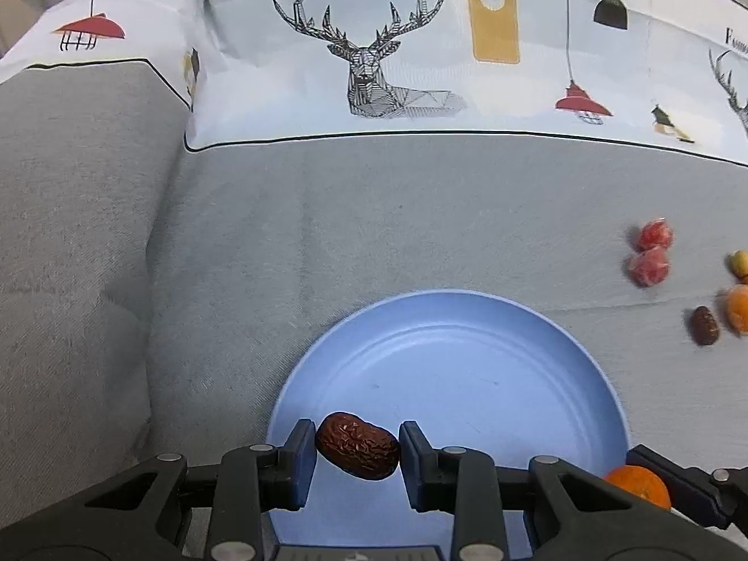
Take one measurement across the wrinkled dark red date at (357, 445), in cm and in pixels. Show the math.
Physical size ≈ 1.9 cm
Opposite edges: (345, 472), (369, 422)
Size in the image = sqrt((369 - 345)^2 + (472 - 422)^2) = 55 px
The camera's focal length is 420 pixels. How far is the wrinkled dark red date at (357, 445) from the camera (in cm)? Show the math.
Distance from the camera = focal length * physical size / size in the image = 420 * 1.9 / 55 = 14.5 cm
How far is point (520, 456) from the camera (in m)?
0.21
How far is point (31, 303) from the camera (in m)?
0.14
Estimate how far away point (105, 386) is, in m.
0.17
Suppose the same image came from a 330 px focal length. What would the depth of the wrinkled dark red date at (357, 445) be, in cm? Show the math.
Distance from the camera = focal length * physical size / size in the image = 330 * 1.9 / 55 = 11.4 cm
